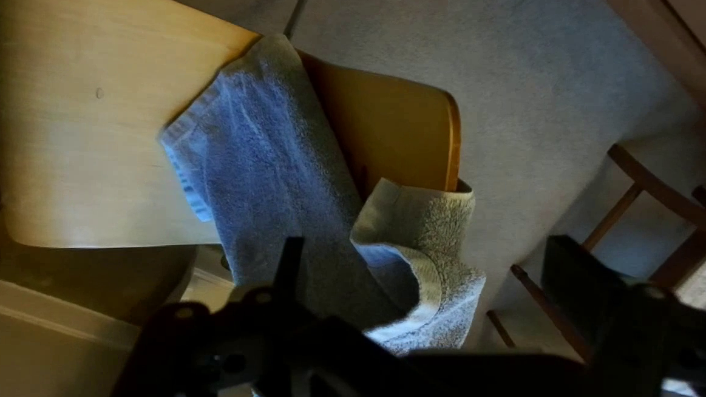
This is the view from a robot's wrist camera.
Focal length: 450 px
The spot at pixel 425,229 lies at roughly 34 cm from the camera.
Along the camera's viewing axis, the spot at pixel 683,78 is 116 cm out.
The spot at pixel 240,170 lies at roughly 61 cm from the camera.
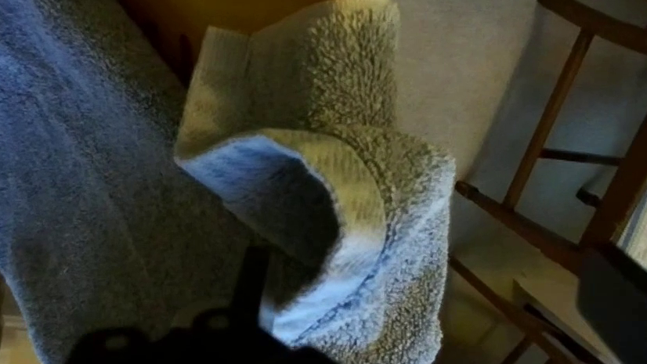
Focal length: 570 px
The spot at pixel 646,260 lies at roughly 106 cm from the camera.
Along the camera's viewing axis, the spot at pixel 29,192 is 42 cm out.
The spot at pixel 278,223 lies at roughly 20 cm from the camera.
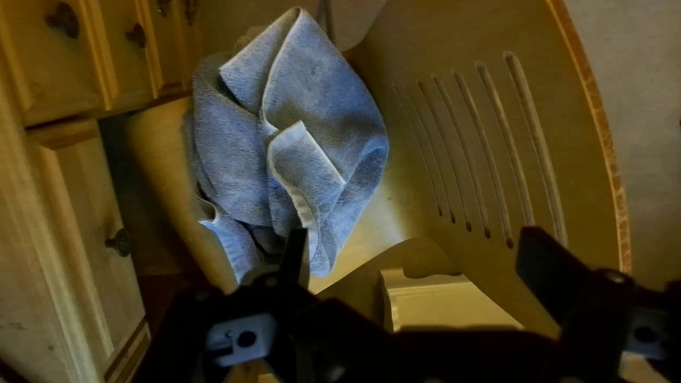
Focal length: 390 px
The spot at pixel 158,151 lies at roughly 65 cm from the camera.
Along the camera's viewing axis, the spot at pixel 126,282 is 48 cm out.
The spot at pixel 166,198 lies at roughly 69 cm from the camera.
